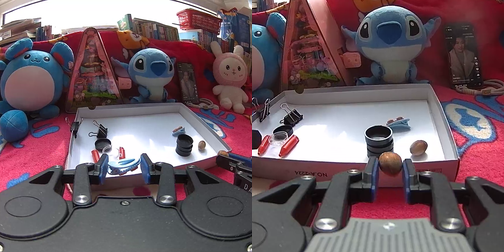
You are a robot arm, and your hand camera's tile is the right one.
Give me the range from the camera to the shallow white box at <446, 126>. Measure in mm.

256 mm, roughly.

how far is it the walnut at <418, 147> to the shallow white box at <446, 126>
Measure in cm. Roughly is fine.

Looks like 5 cm.

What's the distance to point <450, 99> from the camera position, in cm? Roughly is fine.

Approximately 40 cm.

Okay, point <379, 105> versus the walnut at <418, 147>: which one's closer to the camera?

The walnut at <418, 147> is closest.

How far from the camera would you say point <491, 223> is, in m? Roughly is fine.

0.05 m from the camera.

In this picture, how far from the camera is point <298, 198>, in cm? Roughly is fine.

Looks like 7 cm.

